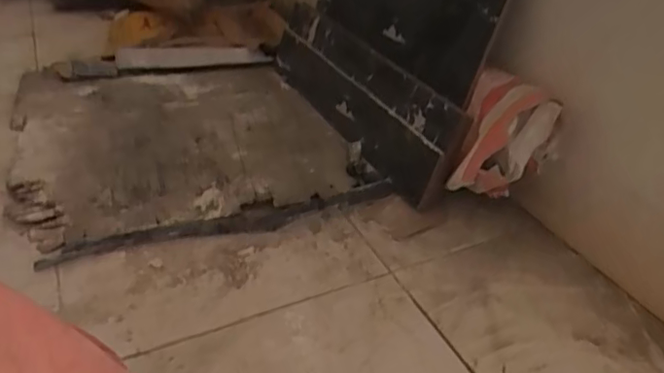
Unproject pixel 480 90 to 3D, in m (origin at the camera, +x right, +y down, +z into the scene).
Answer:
(0.219, -0.141, 0.836)

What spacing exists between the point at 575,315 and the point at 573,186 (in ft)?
0.599

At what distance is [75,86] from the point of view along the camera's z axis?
1.058 m

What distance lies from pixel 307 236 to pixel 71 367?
56.6cm

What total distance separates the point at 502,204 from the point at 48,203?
0.687 meters

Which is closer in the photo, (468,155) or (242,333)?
(242,333)

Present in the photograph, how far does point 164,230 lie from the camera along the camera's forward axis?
31.21 inches

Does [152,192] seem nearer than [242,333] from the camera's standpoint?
No

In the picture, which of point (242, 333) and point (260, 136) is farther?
point (260, 136)

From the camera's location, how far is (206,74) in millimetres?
1191

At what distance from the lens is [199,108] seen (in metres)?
1.112

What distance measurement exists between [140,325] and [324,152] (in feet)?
1.514

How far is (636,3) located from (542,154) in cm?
21.5

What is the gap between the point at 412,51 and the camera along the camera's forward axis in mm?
1020

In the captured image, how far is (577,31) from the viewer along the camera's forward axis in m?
0.757

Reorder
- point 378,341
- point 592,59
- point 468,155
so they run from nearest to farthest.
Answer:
point 378,341 < point 592,59 < point 468,155

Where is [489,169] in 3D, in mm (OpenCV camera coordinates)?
(220, -24, 796)

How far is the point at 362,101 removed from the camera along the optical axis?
1022 millimetres

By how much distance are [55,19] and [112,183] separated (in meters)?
0.669

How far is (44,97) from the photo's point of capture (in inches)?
40.93

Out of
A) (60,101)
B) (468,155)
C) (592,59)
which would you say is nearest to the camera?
(592,59)

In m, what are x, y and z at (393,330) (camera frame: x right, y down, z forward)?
(0.074, 0.175, 0.688)

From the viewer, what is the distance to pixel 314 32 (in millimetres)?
1237
